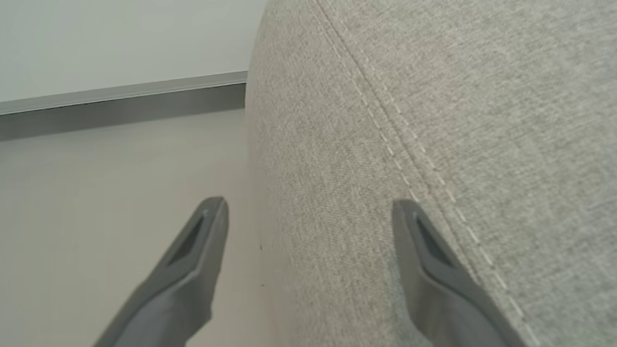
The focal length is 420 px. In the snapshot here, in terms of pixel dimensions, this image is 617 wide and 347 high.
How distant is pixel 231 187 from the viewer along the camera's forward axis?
1.793 ft

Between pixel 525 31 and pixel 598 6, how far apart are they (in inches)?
1.06

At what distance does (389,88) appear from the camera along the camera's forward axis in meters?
0.15

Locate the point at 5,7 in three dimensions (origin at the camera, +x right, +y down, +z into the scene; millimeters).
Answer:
(-361, -198, 471)

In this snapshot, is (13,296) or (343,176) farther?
(13,296)

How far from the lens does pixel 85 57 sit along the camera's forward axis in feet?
1.77

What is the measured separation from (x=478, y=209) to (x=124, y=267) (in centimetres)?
44.8

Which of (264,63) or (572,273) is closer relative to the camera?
(572,273)

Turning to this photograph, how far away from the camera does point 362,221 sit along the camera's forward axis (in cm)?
13.4

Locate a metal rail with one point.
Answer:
[8,114]

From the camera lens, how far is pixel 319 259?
148 mm

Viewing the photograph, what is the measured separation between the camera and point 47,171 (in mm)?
567

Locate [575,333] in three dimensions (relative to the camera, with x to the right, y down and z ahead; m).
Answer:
(0.056, 0.033, 0.087)

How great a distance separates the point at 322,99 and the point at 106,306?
1.262 ft

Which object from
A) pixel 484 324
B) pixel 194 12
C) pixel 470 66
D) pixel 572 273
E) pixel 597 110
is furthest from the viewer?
pixel 194 12

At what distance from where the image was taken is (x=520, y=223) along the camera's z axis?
0.10 meters

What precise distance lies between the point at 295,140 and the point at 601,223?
11.7cm

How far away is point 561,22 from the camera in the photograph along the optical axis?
0.457ft
